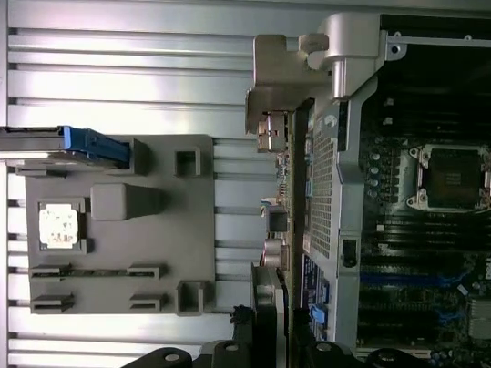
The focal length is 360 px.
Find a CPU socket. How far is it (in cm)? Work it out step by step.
Pixel: (453, 172)
Edge pixels: (417, 177), (489, 180)
Span in pixels = √((489 - 417)² + (180 - 177)²) = 72 px
Physical span ≈ 8.1 cm
Distance = focal length × physical span / span in pixels = 360 × 8.1 / 72 = 40.5 cm
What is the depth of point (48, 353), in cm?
43.5
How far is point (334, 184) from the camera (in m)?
0.27
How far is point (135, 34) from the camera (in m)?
0.41
